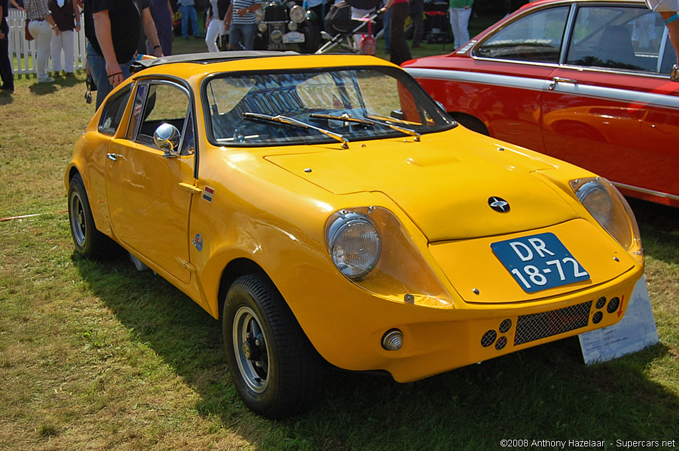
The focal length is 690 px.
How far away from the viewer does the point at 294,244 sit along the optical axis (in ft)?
8.50

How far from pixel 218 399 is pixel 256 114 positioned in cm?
139

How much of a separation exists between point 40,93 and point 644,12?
990cm

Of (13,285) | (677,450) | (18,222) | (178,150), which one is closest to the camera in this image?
(677,450)

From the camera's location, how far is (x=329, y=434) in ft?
9.16

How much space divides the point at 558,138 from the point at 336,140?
8.15 feet

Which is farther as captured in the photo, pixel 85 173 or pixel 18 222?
pixel 18 222

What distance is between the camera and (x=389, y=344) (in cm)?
249

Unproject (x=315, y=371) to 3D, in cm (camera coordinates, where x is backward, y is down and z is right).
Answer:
(-271, 57, -9)

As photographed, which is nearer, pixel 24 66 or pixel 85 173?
pixel 85 173

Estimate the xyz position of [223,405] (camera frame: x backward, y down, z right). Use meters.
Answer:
(-3.06, 0.80, -0.51)

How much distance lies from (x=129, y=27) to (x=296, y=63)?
2729 mm

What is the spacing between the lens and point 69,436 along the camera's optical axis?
2877 millimetres

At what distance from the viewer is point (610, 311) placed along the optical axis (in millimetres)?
2787

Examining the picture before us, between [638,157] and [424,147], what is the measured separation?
210 cm

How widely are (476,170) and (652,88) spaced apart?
2.26 metres

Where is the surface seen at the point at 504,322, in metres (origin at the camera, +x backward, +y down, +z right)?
(-2.51, 0.35, 0.60)

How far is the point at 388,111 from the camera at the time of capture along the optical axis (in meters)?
3.93

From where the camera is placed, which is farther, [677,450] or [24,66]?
[24,66]

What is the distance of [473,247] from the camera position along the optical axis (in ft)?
8.81

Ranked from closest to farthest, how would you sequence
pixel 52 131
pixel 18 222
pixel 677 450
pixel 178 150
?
pixel 677 450 < pixel 178 150 < pixel 18 222 < pixel 52 131

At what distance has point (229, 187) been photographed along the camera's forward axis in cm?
302

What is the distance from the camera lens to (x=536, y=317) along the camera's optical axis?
2.60 m
